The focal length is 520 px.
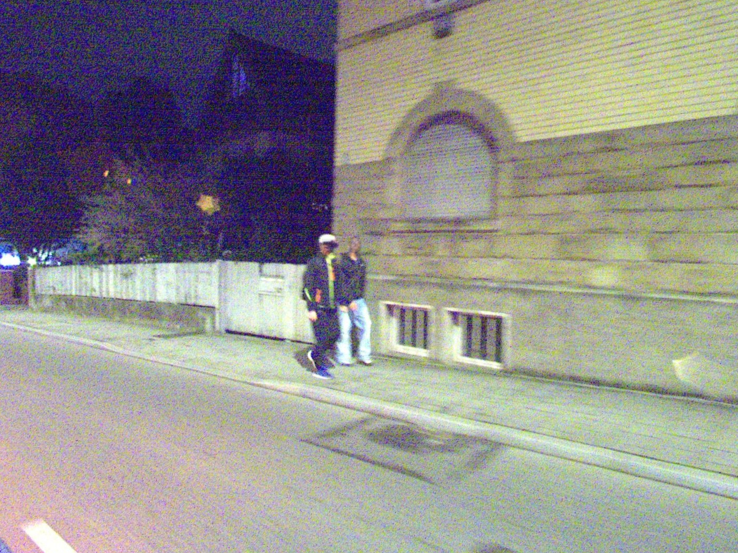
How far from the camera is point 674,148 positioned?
17.5 ft

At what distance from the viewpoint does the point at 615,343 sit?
5758 millimetres

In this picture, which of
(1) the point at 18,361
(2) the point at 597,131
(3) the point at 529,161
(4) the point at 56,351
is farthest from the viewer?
(4) the point at 56,351

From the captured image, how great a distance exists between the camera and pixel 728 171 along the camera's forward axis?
16.5 ft

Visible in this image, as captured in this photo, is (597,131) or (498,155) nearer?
(597,131)

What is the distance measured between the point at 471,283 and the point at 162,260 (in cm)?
970

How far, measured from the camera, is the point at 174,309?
1240 cm

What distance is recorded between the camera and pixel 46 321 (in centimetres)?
1568

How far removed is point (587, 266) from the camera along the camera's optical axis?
6032 mm

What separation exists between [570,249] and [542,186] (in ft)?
2.72

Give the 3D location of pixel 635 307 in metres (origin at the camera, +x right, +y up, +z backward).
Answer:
(2.90, -0.33, -5.62)

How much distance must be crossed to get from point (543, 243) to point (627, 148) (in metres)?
1.40

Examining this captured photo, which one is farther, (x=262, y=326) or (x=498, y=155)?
(x=262, y=326)

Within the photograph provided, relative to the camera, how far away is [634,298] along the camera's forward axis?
5.59 m

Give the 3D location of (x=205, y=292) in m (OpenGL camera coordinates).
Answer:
(-3.58, -0.35, -11.62)

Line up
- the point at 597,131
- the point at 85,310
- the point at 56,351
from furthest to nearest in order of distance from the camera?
the point at 85,310
the point at 56,351
the point at 597,131

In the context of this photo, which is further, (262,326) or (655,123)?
(262,326)

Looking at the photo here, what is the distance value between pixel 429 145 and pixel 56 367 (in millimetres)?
6743

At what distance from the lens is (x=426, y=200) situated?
7837mm

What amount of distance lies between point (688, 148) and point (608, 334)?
2076 mm

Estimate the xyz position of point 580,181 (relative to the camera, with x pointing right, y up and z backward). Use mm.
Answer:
(2481, 1083, -6031)

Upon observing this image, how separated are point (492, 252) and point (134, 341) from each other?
25.1 ft

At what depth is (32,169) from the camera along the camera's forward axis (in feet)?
85.1
